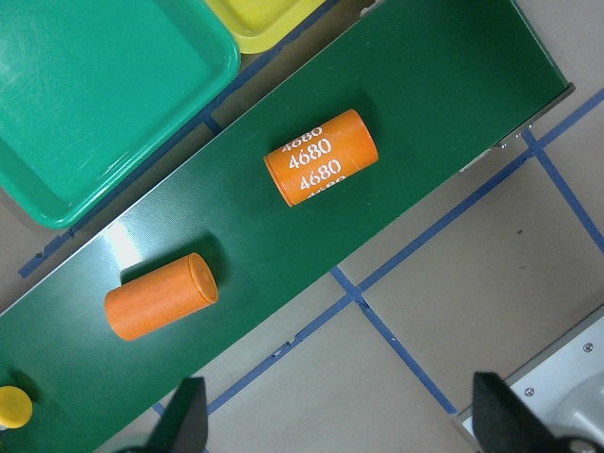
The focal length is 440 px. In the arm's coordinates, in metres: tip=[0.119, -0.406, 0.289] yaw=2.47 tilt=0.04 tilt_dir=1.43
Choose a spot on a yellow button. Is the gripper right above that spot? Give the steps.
Yellow button: pixel (15, 403)
Where the gripper would land: (313, 260)
Gap right in the picture: about -0.264 m
Gap up in the picture: about -0.122 m
Picture right, in the arm's axes = (cos(yaw), sin(yaw)) = (cos(2.47), sin(2.47)) = (-0.783, 0.622)
Picture up, in the arm's axes = (-sin(yaw), cos(yaw)) = (-0.622, -0.783)
Move = gap right * picture right + gap up * picture up = -0.264 * (-0.783, 0.622) + (-0.122) * (-0.622, -0.783) = (0.283, -0.069) m
Goal = tip + move = (0.119, -0.406) + (0.283, -0.069) = (0.402, -0.475) m
Distance to move = sqrt(0.283^2 + (-0.069)^2) = 0.291 m
Lined up (within 0.02 m)? 0.291 >= 0.02, so no
